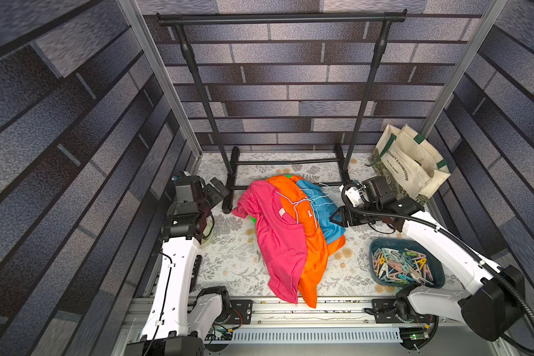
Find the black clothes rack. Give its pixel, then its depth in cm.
(341, 162), 115.1 cm
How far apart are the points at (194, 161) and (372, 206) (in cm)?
100.3
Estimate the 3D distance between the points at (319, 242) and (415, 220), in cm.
35.8
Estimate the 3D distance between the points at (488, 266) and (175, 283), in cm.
59.6
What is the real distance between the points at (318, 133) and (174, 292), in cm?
95.6
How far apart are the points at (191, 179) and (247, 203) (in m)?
0.371
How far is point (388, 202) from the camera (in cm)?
62.0
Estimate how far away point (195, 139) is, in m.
1.190
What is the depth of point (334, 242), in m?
0.809
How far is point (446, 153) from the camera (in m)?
1.009
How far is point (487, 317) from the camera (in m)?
0.406
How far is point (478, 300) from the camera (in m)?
0.411
